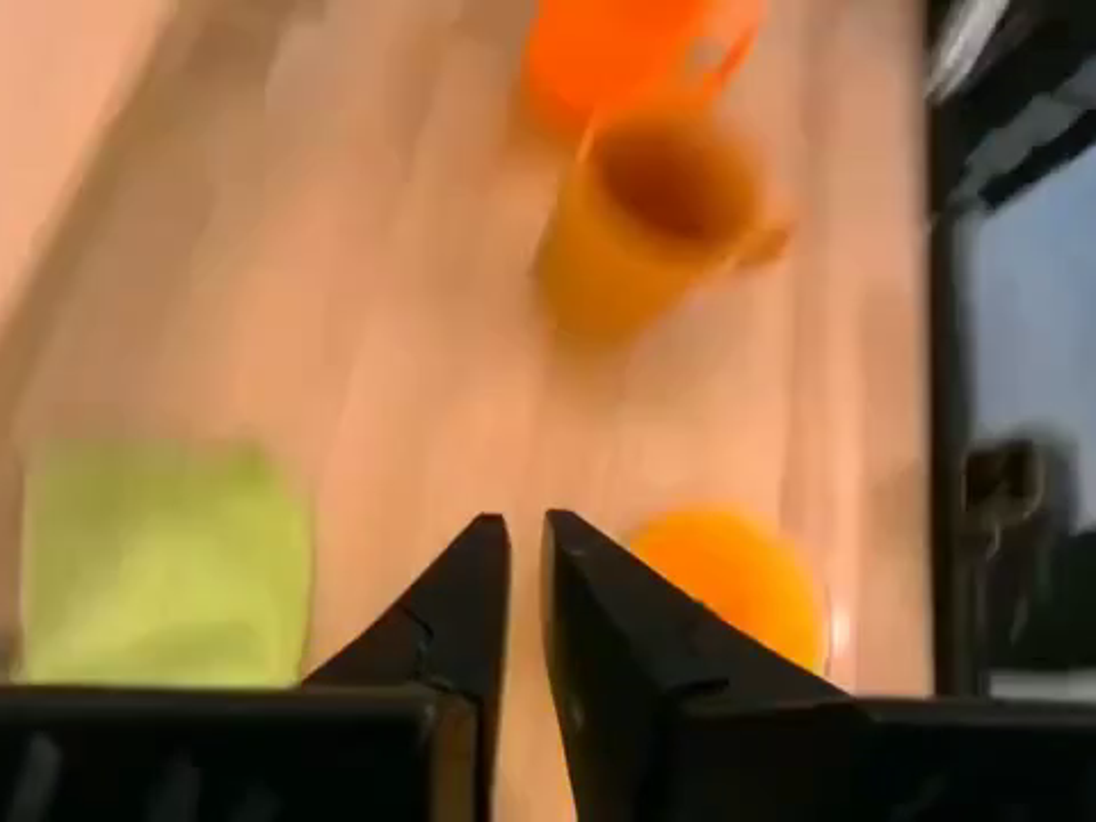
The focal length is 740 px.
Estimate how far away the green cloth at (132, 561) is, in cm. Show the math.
Real size ≈ 11.1 cm
Edges: (21, 560), (313, 565)
Apparent size = √((313 − 21)² + (565 − 560)²) = 292 px
Depth = focal length × real size / apparent size = 740 × 11.1 / 292 = 28.1 cm
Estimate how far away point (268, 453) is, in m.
0.34
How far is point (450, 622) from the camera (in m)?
0.07
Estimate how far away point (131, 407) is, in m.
0.34
